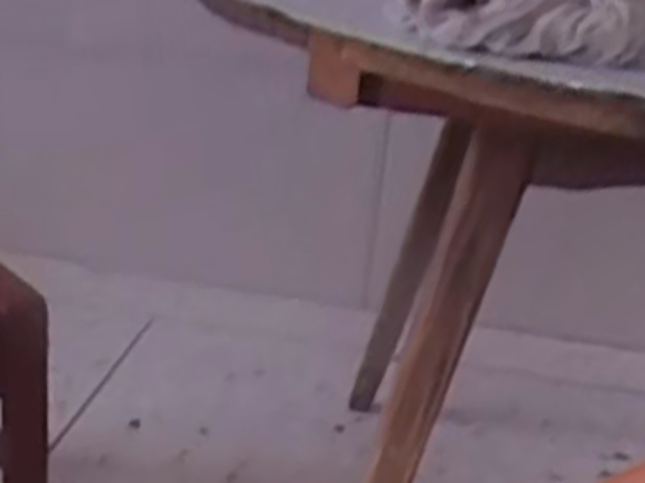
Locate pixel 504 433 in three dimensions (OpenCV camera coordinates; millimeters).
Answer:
(252, 266, 1534)

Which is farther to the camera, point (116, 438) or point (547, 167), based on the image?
point (116, 438)

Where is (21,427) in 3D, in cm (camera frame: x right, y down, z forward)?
(-32.1, 19.8, 115.4)

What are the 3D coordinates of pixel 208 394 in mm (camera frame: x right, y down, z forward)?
(-166, 224, 1601)

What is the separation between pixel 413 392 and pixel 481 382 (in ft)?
2.398

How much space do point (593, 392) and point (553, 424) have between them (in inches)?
5.97

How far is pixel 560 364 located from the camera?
1.723 metres

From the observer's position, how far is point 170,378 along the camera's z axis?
1.626m

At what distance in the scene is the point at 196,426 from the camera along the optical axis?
1480mm

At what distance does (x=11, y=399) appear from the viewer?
1139mm

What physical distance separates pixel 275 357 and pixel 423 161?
18.23 inches

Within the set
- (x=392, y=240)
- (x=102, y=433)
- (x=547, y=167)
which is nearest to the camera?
(x=547, y=167)

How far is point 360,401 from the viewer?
5.248 feet

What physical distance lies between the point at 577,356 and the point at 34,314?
939mm

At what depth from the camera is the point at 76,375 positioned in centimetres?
165.0

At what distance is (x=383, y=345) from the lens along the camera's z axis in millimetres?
1518

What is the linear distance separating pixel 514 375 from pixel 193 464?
54.4cm

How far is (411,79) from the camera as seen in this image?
0.740 metres

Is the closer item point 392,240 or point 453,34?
point 453,34

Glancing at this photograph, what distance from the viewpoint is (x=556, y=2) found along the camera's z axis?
0.717 metres

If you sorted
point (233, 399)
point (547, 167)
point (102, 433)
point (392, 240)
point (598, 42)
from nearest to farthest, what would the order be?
point (598, 42)
point (547, 167)
point (102, 433)
point (233, 399)
point (392, 240)

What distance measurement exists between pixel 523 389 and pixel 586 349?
15.2 centimetres

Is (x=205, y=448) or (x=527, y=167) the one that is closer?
(x=527, y=167)
